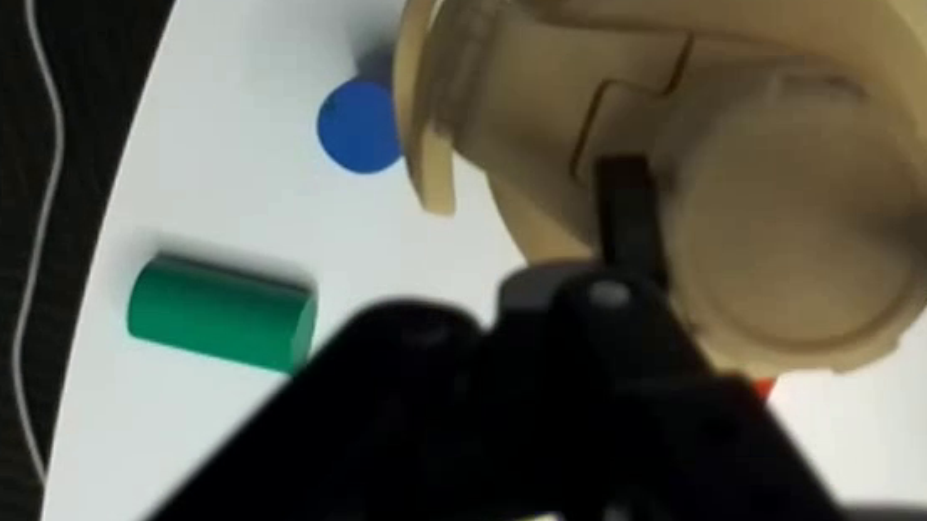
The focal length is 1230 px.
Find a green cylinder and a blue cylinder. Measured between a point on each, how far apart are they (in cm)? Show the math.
Green cylinder: pixel (222, 314), depth ≈ 41.5 cm
Blue cylinder: pixel (357, 128), depth ≈ 36.5 cm
Gap in the image plane ≈ 8.4 cm
Depth gap = 41.5 - 36.5 = 5.0 cm
Straight-line distance = sqrt(gap in the image plane^2 + depth gap^2) = sqrt(8.4^2 + 5.0^2) = 9.8 cm
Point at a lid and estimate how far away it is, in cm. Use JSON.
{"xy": [803, 232], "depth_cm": 15.9}
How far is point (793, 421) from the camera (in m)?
0.443
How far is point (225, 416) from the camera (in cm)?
44.3
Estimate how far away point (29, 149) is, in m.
1.135
